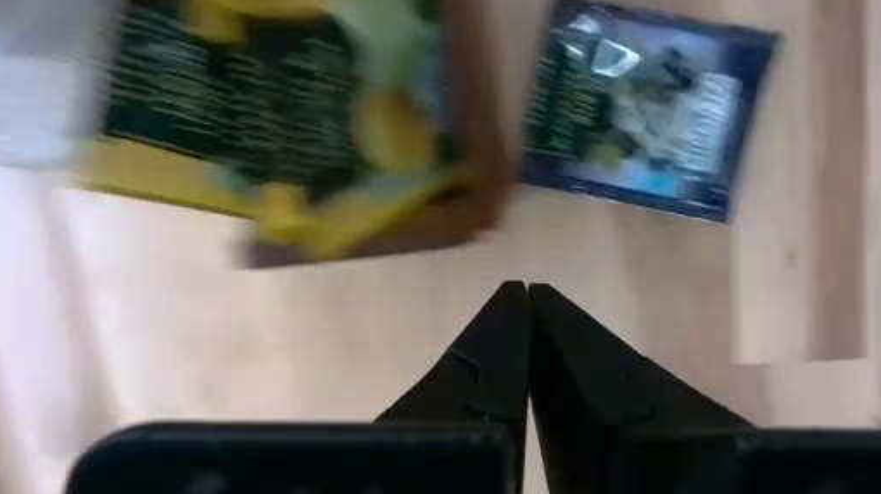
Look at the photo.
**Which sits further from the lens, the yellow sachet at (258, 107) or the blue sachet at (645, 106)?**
The blue sachet.

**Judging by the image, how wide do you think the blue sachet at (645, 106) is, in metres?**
About 0.074 metres.

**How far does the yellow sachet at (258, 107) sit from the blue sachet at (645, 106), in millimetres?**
About 122 millimetres.

